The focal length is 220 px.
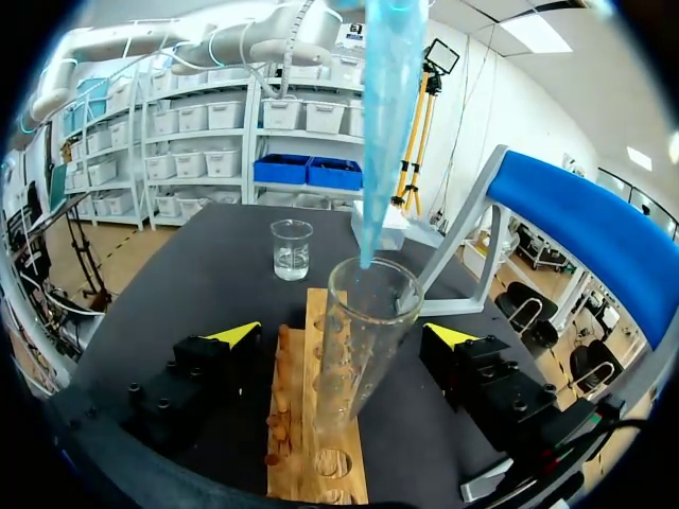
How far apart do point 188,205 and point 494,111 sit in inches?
137.90

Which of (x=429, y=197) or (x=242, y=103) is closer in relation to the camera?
(x=242, y=103)

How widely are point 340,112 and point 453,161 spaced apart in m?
1.542

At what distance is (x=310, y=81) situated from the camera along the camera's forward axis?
4.200ft

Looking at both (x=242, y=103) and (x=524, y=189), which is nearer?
(x=524, y=189)

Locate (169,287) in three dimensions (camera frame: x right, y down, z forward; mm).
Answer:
(-285, 65, 279)

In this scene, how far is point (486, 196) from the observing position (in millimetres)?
228

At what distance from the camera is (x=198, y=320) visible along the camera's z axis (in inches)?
9.72

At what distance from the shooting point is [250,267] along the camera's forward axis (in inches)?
14.51

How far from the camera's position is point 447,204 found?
2.483 m

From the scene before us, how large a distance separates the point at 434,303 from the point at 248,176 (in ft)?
5.646

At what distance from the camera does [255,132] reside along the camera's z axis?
144.5 centimetres

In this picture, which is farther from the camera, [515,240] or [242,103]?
[515,240]

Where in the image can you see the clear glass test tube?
[355, 366]

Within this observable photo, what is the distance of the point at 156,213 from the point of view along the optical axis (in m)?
1.797

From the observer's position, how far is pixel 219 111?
52.70 inches

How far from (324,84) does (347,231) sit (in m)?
1.384

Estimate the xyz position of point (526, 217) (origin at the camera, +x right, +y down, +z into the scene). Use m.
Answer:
(0.182, -0.030, 0.167)
